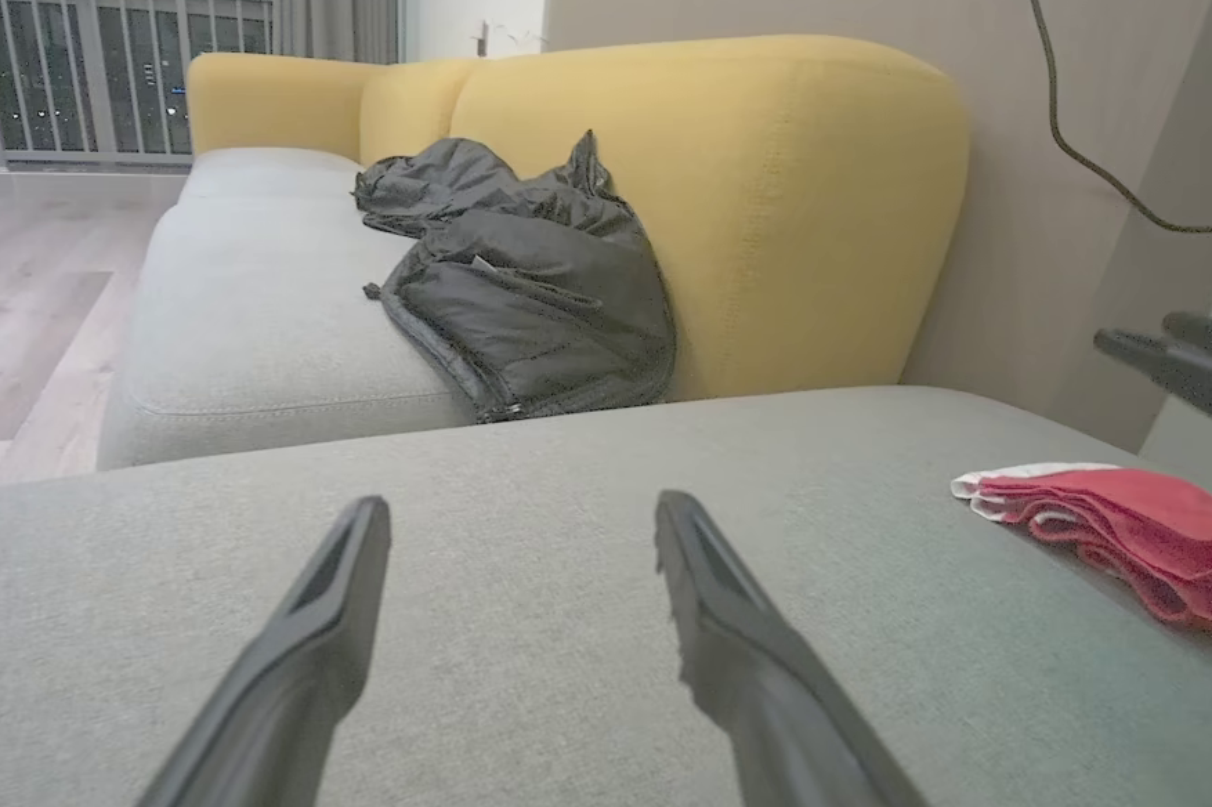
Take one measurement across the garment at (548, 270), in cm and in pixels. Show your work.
Actual span ≈ 31.4 cm
Edge pixels: (369, 294), (654, 257)
Apparent span = √((654 − 369)² + (294 − 257)²) = 287 px
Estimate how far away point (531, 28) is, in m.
1.864
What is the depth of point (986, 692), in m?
0.279
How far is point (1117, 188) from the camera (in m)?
0.614
